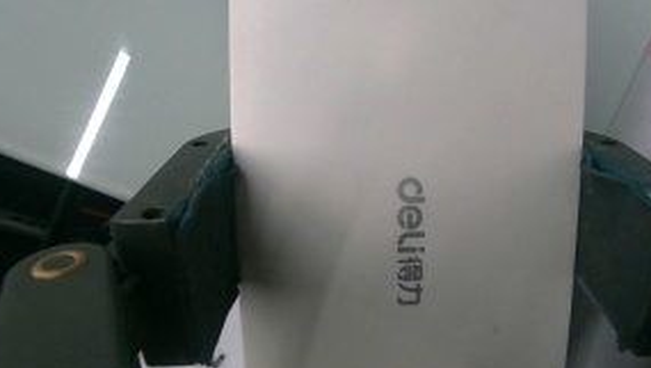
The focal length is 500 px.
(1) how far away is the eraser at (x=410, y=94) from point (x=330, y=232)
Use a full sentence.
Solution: distance from point (x=330, y=232) to the eraser at (x=410, y=94) is roughly 2.6 cm
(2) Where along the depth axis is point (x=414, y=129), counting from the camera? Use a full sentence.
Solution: In camera coordinates, point (x=414, y=129) has a depth of 7.9 cm.
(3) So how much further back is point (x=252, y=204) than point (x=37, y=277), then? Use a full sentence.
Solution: The distance from the camera to point (x=252, y=204) exceeds that to point (x=37, y=277) by 2.3 cm.
